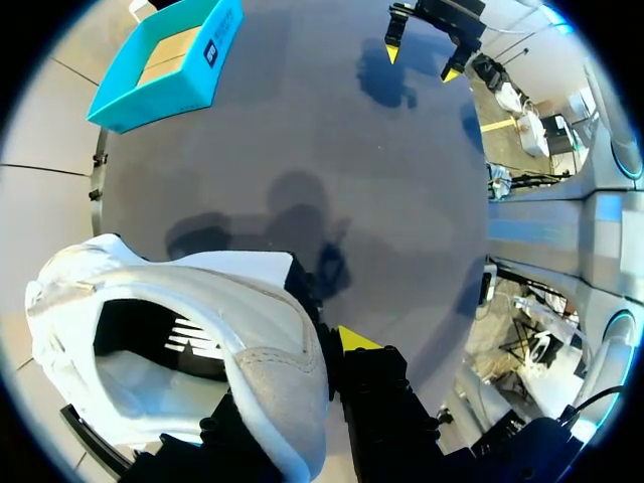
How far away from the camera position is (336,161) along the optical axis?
361 mm

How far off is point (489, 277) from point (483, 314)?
73.9 cm

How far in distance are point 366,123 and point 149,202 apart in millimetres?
476

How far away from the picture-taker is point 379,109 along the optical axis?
0.355 meters

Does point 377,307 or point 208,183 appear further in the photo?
point 377,307

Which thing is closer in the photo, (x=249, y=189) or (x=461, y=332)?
(x=249, y=189)

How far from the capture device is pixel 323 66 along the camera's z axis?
335 millimetres

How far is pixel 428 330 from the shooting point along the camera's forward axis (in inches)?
16.37

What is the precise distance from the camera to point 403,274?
39.4 centimetres

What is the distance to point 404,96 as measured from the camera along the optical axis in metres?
0.355

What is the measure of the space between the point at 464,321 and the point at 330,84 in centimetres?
63.0

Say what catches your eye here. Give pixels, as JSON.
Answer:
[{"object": "shoe", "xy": [181, 342]}]

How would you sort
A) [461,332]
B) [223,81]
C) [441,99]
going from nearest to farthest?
[223,81] < [441,99] < [461,332]

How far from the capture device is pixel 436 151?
14.71 inches

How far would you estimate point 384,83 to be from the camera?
1.144ft

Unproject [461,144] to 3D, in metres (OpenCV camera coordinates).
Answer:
(0.330, -0.239, 0.376)

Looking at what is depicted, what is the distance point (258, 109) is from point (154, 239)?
1.112 feet

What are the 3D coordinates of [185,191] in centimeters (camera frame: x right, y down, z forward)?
(-26.1, -10.6, 34.3)
